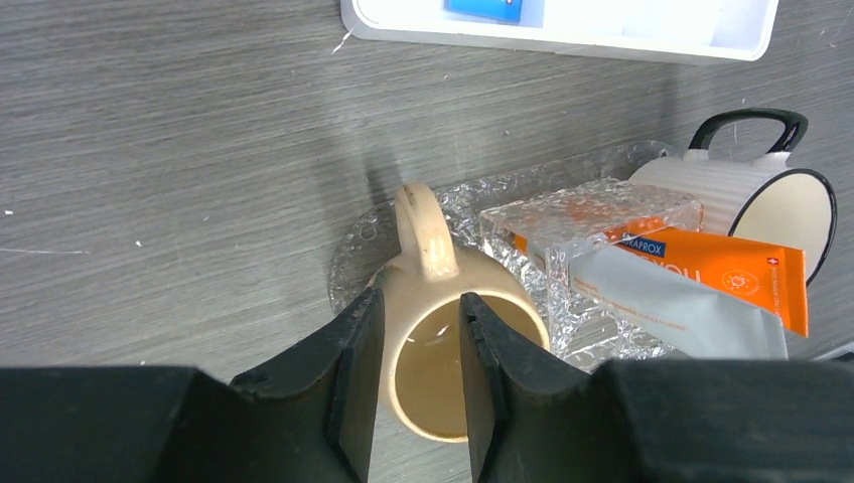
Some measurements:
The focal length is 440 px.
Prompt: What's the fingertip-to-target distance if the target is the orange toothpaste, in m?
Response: 0.150 m

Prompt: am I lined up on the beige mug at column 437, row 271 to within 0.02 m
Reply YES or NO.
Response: NO

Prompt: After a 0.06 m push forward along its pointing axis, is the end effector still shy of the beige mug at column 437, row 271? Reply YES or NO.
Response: NO

